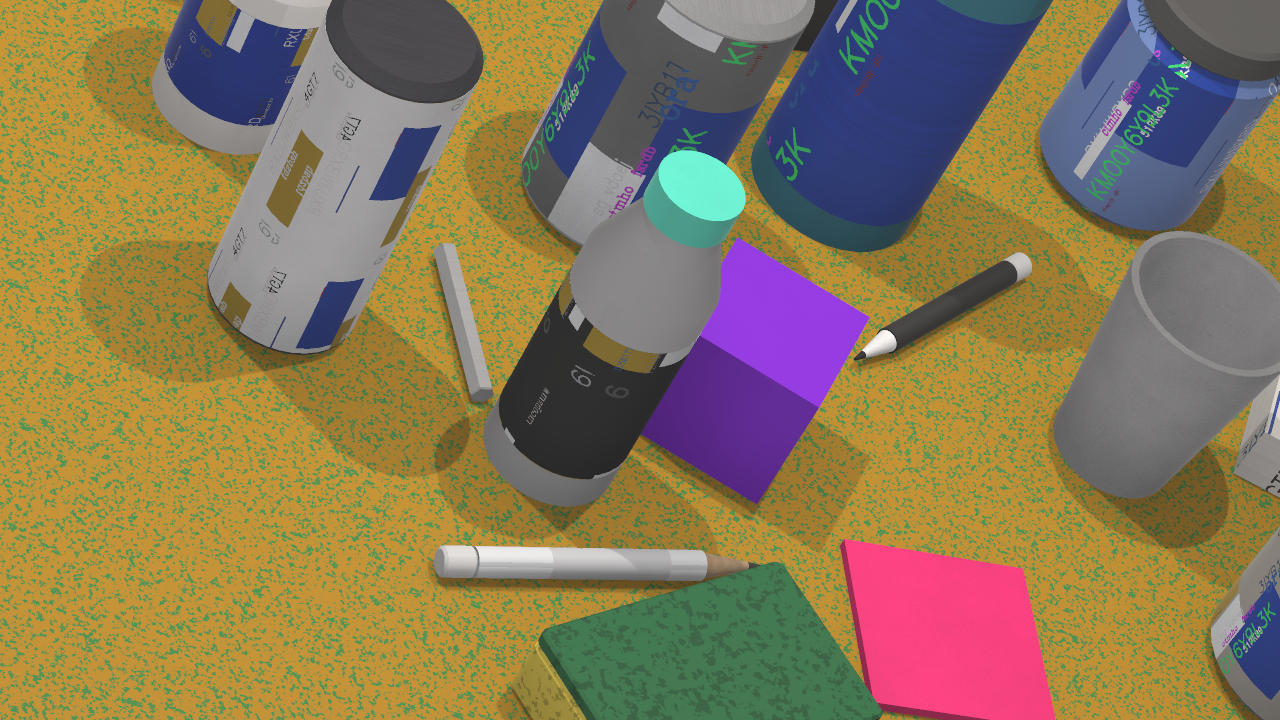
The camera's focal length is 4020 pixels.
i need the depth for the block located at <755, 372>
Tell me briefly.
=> Depth: 1.36 m.
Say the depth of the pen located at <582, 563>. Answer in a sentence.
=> I'd estimate 1.33 m.
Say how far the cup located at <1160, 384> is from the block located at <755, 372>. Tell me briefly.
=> Estimated: 0.16 m.
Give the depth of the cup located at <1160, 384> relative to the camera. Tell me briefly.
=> 1.41 m or so.
